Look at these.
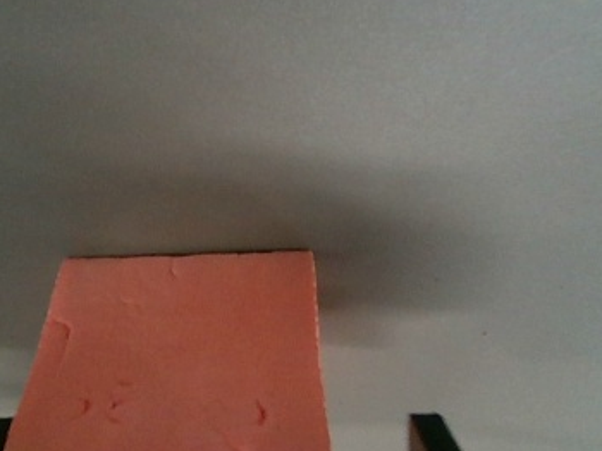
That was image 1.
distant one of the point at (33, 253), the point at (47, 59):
The point at (33, 253)
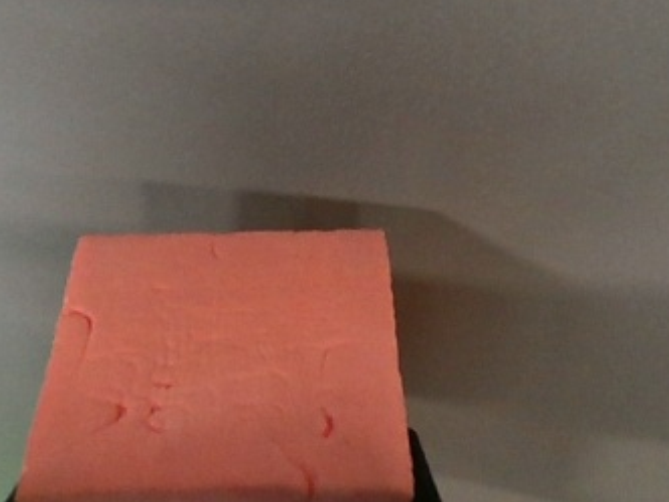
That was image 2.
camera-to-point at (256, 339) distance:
5.9 in
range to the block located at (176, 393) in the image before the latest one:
5.2 in
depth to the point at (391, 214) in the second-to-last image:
6.3 in
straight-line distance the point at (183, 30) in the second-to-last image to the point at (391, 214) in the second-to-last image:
2.6 in
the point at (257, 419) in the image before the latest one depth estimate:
5.0 in
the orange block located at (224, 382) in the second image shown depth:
5.7 in
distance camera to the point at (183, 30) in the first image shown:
5.0 in
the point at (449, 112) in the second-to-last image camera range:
5.6 in
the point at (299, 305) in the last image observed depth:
6.2 in
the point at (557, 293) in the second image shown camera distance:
6.9 in
